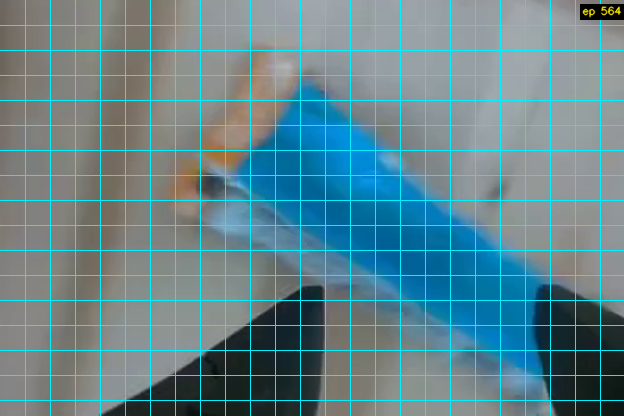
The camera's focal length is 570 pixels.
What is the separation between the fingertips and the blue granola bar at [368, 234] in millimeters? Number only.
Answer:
26
